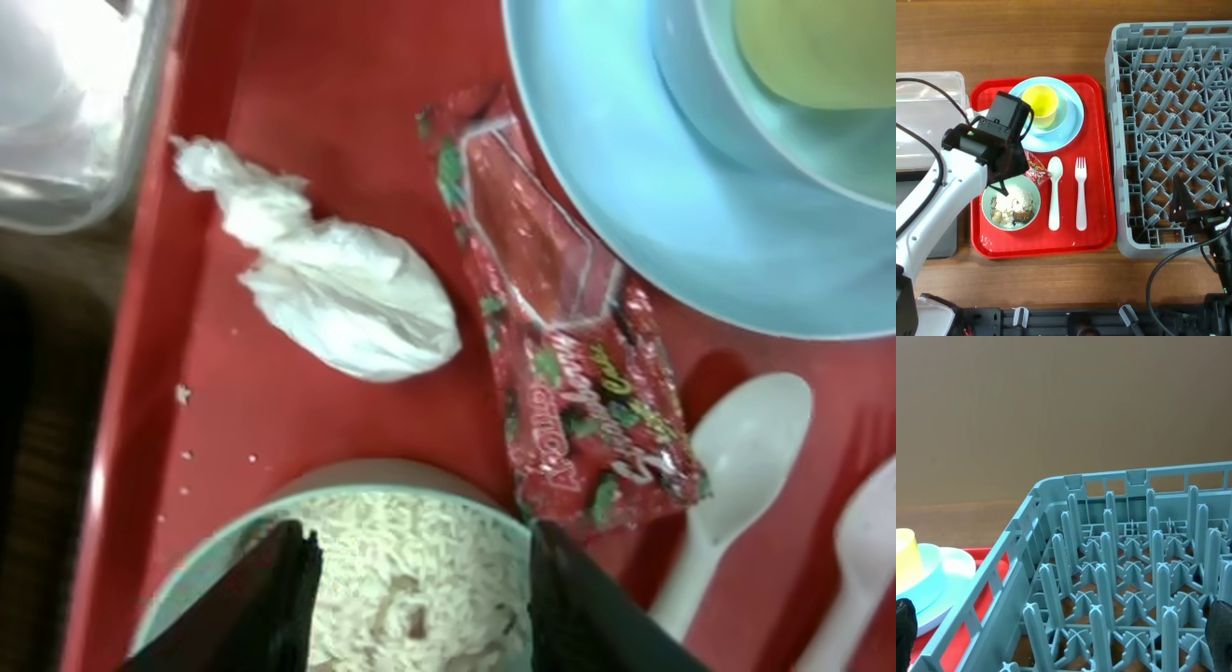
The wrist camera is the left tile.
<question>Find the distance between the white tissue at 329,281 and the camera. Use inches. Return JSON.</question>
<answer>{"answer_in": 6.0}</answer>
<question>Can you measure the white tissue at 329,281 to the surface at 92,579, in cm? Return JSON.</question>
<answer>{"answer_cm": 11.1}</answer>
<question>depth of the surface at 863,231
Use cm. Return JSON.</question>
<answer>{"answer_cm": 18.0}</answer>
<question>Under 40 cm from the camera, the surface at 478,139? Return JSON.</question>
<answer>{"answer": true}</answer>
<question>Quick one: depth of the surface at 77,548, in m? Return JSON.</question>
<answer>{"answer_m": 0.183}</answer>
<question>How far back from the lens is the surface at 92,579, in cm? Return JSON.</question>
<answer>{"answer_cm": 16.7}</answer>
